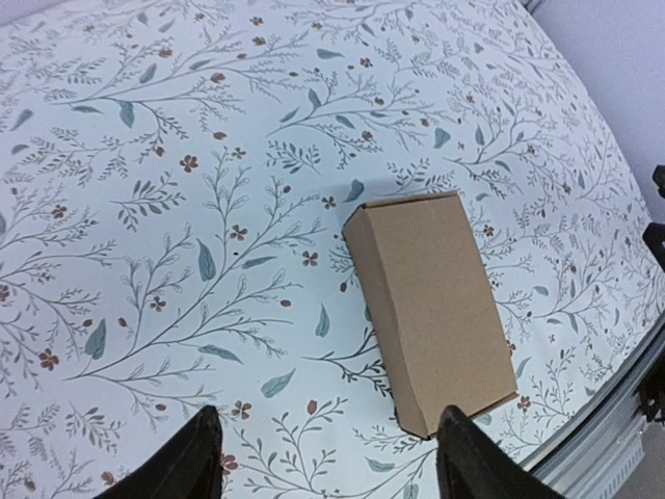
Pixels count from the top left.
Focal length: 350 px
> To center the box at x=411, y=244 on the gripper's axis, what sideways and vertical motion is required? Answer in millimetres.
Right by 60 mm and down by 22 mm
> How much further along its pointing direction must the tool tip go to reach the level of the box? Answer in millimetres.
172 mm
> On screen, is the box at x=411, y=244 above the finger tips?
Yes
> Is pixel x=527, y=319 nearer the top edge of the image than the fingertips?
Yes
